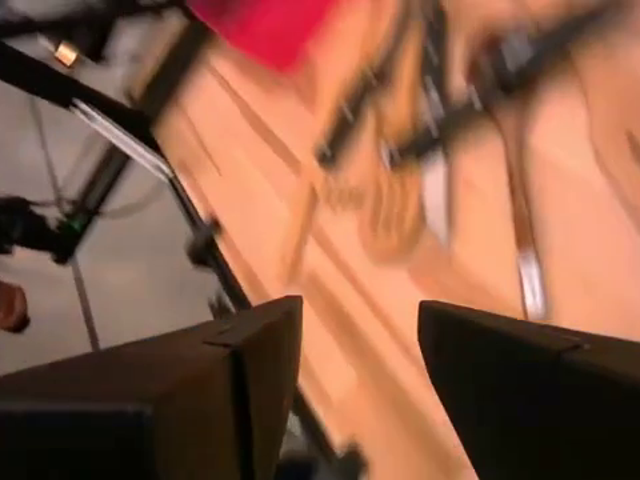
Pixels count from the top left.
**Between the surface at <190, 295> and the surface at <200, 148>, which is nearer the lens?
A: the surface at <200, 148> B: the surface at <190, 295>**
A

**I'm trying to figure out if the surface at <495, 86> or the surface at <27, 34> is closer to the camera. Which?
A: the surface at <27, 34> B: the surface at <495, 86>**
B

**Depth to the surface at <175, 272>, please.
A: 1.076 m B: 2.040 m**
B

